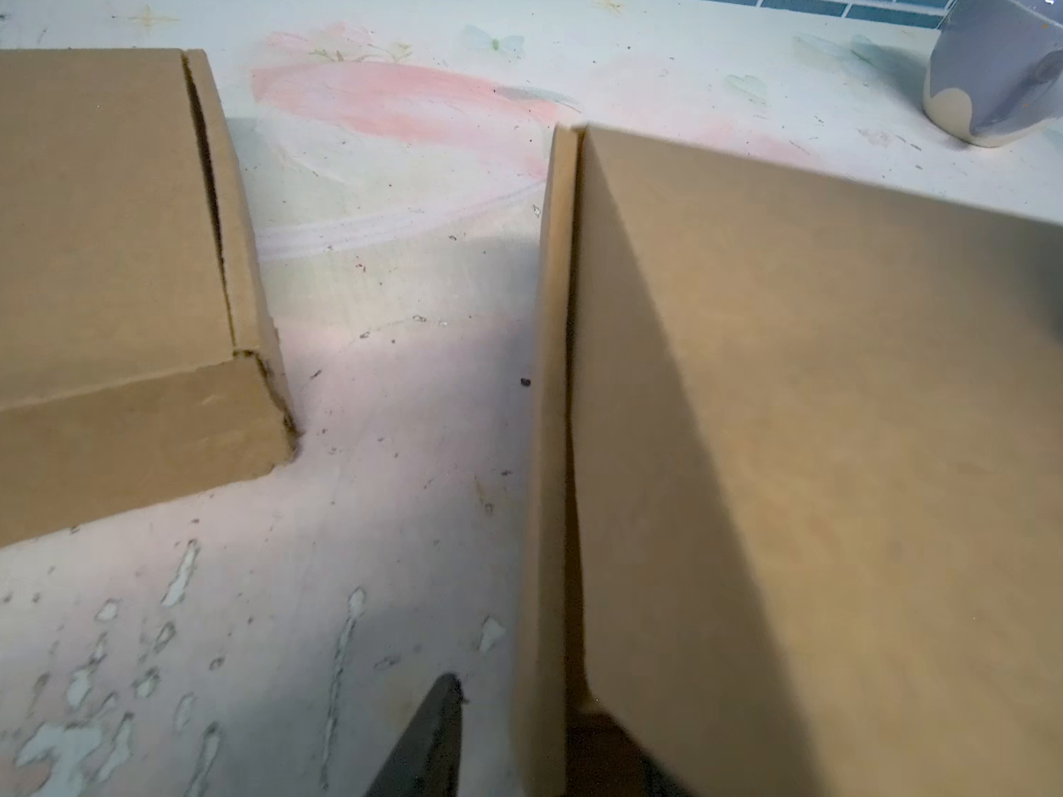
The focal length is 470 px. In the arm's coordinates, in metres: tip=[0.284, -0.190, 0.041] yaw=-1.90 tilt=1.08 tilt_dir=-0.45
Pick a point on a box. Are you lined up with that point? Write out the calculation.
Box: at (88, 388)
Going straight down, the gripper lands at: (511, 709)
Offset right in the image ~ -0.102 m
Offset up in the image ~ 0.055 m
Image right, in the arm's axes = (cos(yaw), sin(yaw)) = (cos(-1.90), sin(-1.90)) = (-0.323, -0.946)
Image up, in the arm's axes = (-sin(yaw), cos(yaw)) = (0.946, -0.323)
Move = offset right * image right + offset up * image up = -0.102 * (-0.323, -0.946) + 0.055 * (0.946, -0.323) = (0.085, 0.079) m
Goal = tip + move = (0.284, -0.190) + (0.085, 0.079) = (0.369, -0.111) m
Distance to move = sqrt(0.085**2 + 0.079**2) = 0.116 m
Lined up (within 0.02 m)? 0.116 >= 0.02, so no
